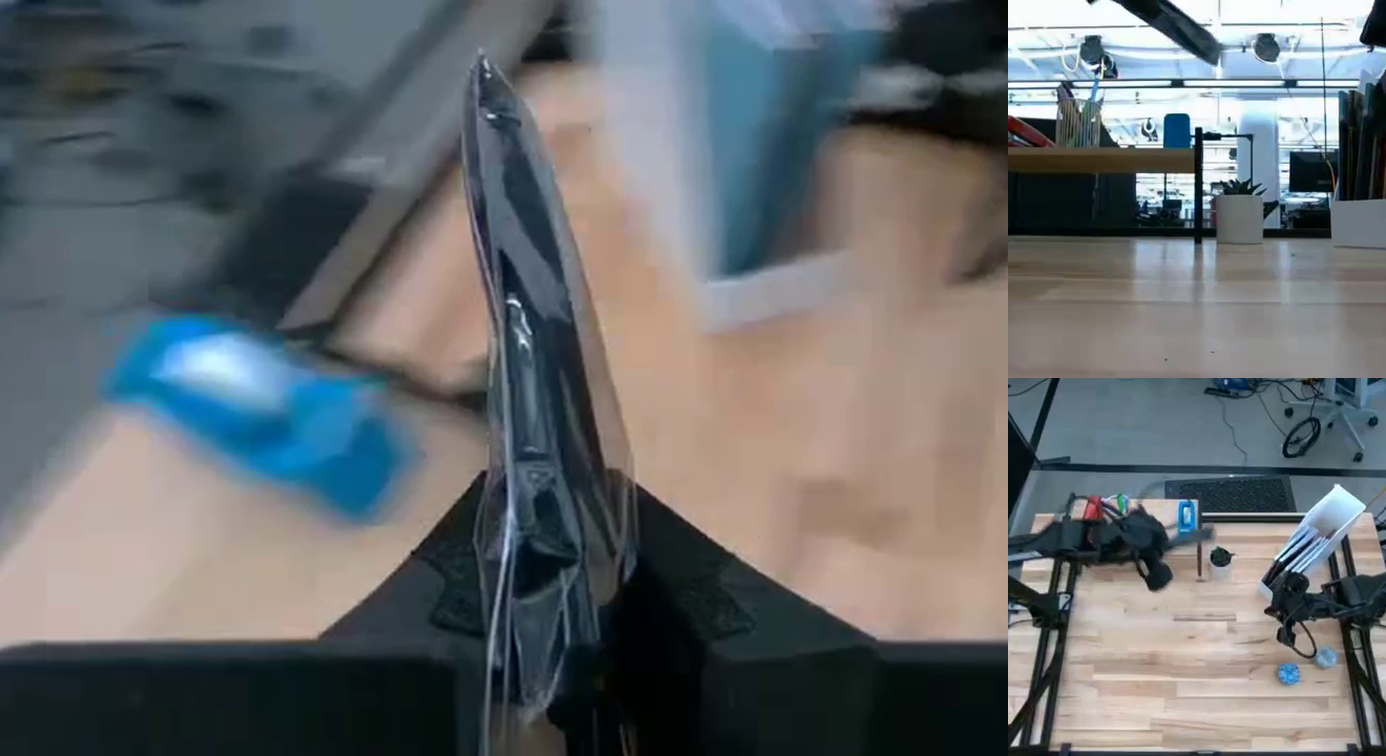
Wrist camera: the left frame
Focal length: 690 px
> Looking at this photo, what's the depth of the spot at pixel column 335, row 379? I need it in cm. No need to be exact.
I'd say 28 cm.
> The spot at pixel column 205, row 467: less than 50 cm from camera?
Yes
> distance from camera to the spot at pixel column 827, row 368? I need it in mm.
Depth: 470 mm.
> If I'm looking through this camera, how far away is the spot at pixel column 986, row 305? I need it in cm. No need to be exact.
Close to 48 cm.
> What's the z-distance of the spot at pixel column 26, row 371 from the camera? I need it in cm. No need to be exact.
I'd estimate 164 cm.
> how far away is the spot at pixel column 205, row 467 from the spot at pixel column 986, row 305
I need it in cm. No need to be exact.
Straight line: 51 cm.
